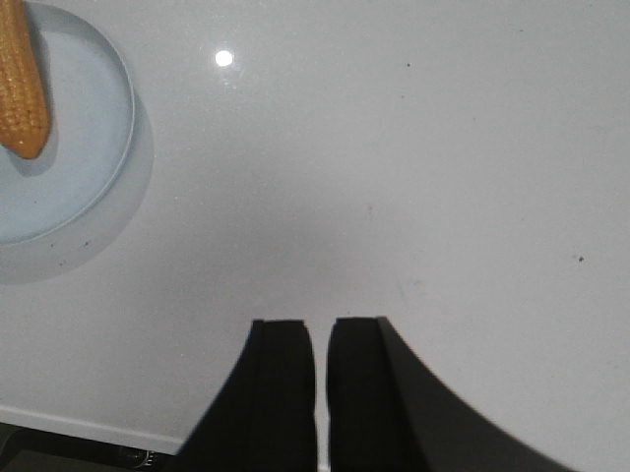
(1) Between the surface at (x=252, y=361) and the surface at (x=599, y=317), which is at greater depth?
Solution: The surface at (x=599, y=317), I'd say.
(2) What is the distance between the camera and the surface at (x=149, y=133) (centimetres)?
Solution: The camera is 35.9cm from the surface at (x=149, y=133).
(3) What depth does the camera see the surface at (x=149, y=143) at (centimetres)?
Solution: It's about 35.7cm away.
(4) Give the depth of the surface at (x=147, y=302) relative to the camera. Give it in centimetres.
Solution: Its depth is about 33.2cm.
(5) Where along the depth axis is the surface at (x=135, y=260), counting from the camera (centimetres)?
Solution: The surface at (x=135, y=260) sits about 33.8cm away.
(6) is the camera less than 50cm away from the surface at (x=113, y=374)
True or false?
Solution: True.
